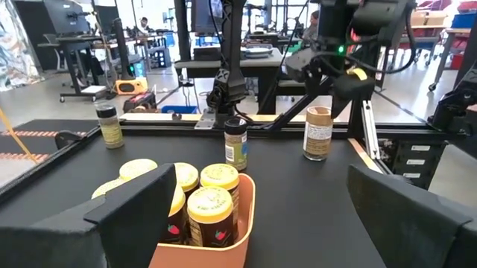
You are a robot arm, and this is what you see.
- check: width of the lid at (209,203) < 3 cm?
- No
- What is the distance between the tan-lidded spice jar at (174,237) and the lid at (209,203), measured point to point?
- About 6.1 cm
